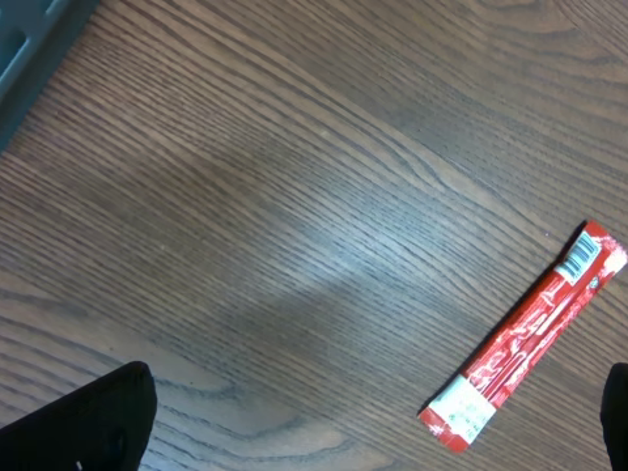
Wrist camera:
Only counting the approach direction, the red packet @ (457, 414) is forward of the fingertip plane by 9.6 cm.
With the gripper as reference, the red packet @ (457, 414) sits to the right.
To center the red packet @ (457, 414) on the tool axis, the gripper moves 4.7 cm right and 11.9 cm down.
